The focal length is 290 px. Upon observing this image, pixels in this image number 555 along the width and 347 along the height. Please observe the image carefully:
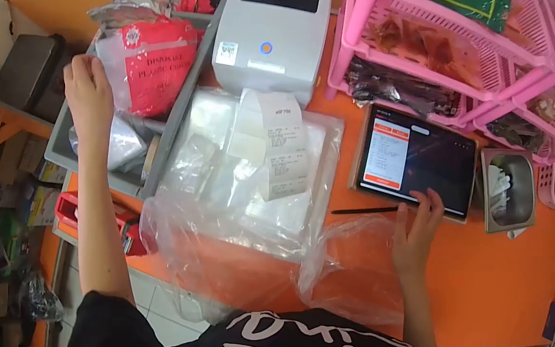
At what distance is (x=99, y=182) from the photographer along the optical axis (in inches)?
12.25

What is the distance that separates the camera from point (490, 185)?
47.2 centimetres

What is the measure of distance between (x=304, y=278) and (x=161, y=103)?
1.234 ft

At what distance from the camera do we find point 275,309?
531 millimetres

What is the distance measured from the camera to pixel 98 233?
30.7cm

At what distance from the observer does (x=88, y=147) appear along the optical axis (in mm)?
307

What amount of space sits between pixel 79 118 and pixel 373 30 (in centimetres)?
46.3

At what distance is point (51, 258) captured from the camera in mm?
1184

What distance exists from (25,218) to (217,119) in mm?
1212

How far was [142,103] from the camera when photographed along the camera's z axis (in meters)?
0.414

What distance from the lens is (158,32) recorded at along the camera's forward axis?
1.266ft

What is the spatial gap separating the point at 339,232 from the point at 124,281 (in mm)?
358

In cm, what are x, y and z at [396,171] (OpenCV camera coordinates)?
(22.1, -0.2, 51.4)

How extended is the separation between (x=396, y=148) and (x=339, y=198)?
0.146m

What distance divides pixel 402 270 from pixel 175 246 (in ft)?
1.162

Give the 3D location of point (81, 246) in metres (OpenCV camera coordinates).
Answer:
(-0.245, 0.097, 0.303)

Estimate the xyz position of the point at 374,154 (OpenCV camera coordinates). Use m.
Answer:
(0.178, -0.032, 0.515)

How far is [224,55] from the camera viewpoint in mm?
436
